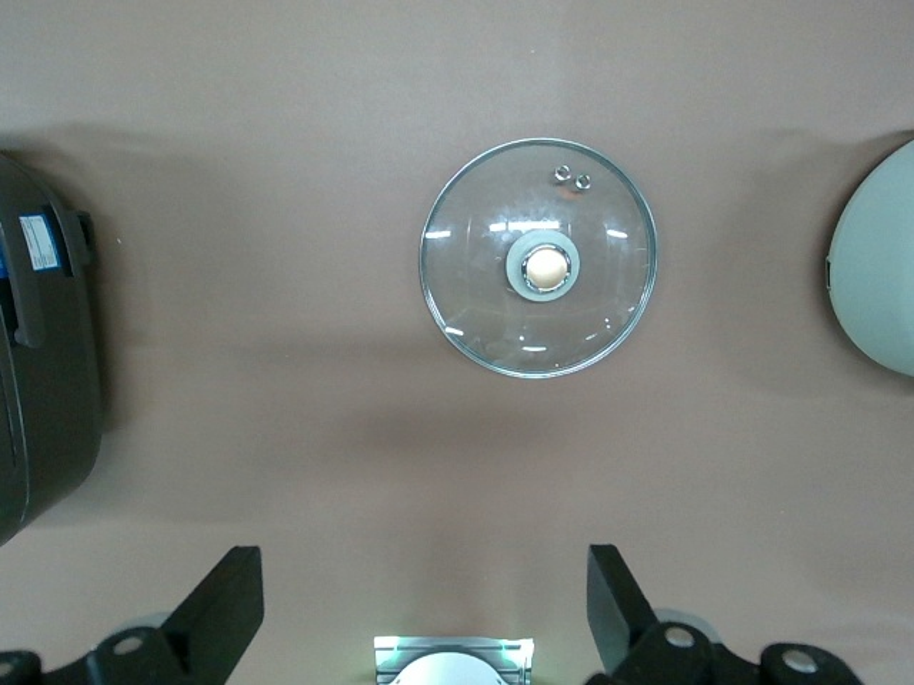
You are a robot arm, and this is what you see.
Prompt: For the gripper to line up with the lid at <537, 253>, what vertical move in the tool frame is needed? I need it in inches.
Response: Up: 5 inches.

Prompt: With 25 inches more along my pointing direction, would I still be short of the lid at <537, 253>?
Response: No.

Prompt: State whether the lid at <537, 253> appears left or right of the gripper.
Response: Right.

